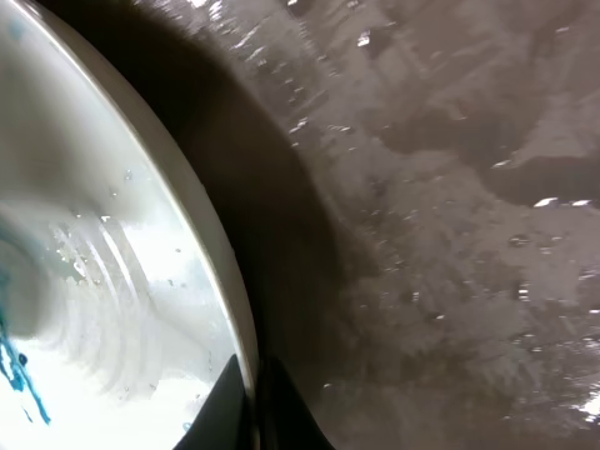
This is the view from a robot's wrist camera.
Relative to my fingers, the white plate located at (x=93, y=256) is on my left.
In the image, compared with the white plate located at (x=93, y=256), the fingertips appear lower.
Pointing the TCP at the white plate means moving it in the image up.
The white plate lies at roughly 111 mm from the camera.
